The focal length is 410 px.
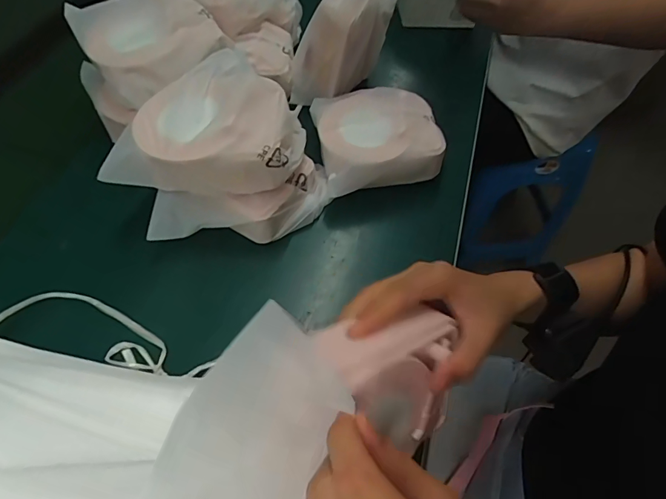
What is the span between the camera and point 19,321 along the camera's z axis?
352 millimetres

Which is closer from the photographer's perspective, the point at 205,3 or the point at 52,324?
the point at 52,324

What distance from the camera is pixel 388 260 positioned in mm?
434

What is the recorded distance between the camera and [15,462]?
0.872 ft

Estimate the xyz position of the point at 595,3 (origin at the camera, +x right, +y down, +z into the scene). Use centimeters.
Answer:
(34.6, -32.4, 53.9)

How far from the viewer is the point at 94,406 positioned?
29.8cm

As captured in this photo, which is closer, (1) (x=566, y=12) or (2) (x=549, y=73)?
(1) (x=566, y=12)

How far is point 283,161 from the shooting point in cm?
36.1

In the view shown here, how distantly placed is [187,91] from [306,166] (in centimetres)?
13.1

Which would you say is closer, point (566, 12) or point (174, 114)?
point (174, 114)

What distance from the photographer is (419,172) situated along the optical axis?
17.73 inches

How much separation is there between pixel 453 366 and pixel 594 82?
2.237ft

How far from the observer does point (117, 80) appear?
1.318 ft

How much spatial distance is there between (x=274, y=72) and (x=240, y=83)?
12.6cm

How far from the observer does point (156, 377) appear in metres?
0.336

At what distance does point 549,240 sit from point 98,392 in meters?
1.184

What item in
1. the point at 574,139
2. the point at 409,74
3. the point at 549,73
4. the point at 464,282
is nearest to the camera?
the point at 464,282

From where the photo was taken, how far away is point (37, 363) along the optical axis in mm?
323

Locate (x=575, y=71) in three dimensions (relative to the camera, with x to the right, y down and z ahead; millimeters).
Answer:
(420, -309, 708)

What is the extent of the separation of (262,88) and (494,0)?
1.135ft

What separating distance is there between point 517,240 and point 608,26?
67.5 centimetres

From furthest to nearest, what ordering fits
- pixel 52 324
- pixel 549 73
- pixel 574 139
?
pixel 574 139, pixel 549 73, pixel 52 324

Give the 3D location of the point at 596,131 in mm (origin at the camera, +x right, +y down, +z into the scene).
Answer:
(587, -263, 909)
